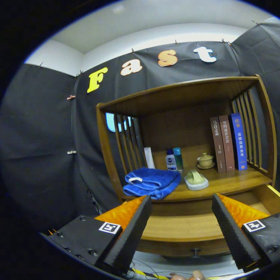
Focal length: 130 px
How far into the scene is the lidded cup at (x=205, y=160), counting from the camera? Round it.
51cm, roughly.

does the cabinet at (x=186, y=97) sit closer to the lens than the open drawer at (x=183, y=228) does
True or false?
false

how much deeper in the frame is the surface at (x=207, y=68) than the surface at (x=192, y=161)
Round it.
20cm more distance.

How far back from the lens is the surface at (x=99, y=162)? Round it.
128cm or so.

